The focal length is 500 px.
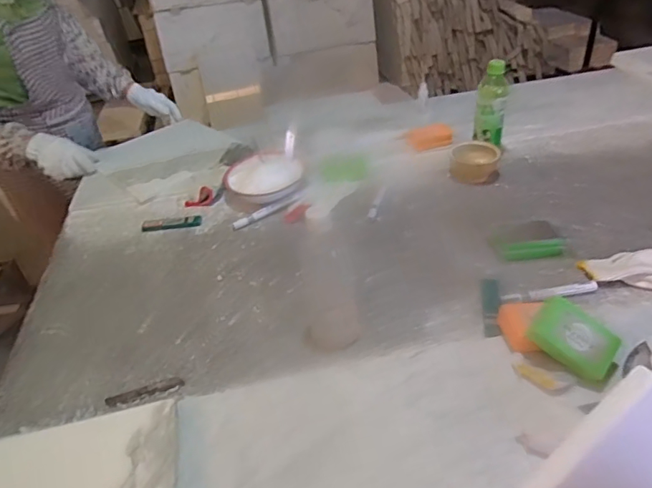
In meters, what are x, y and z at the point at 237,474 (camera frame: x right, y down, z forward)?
(-0.095, 0.248, 0.535)

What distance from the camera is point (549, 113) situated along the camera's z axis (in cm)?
124.8

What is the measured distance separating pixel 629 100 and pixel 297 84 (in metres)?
1.934

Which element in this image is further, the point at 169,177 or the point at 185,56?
the point at 185,56

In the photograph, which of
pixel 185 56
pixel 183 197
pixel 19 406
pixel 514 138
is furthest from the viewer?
pixel 185 56

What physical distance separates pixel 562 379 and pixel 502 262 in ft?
0.739

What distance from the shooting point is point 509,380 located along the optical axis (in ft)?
2.021

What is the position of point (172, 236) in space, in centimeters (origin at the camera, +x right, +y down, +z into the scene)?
(-29.0, -1.4, 93.5)

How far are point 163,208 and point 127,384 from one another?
43.6 centimetres

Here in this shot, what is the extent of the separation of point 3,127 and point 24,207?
215 mm

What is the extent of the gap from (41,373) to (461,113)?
41.27 inches

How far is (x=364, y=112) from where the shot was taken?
3.936 ft

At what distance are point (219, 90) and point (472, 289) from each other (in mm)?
2366

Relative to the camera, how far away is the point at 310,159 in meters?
1.019

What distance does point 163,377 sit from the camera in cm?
66.4

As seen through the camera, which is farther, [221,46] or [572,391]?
[221,46]

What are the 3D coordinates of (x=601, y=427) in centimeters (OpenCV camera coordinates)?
(11.3, 7.5, 20.3)

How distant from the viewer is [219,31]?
106.09 inches

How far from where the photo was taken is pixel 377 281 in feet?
2.517

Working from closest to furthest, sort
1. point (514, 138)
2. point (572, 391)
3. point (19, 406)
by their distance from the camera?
1. point (572, 391)
2. point (19, 406)
3. point (514, 138)

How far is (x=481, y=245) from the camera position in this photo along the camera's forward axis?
826 mm

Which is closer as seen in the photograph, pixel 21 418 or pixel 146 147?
pixel 21 418

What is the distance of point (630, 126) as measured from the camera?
3.770 feet
